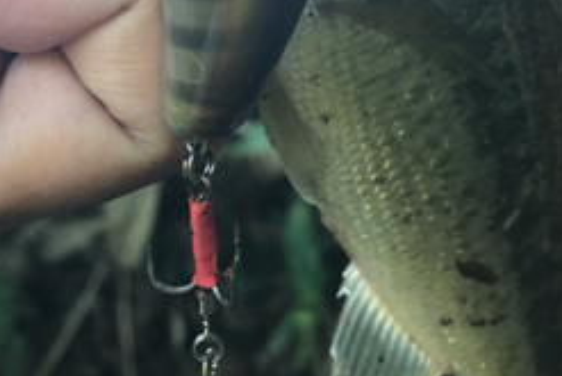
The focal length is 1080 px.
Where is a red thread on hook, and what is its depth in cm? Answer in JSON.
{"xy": [203, 242], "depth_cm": 14.1}
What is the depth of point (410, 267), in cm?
19.0
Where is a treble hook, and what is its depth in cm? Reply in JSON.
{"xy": [201, 238], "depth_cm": 14.1}
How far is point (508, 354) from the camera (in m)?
0.194
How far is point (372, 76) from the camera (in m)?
0.174
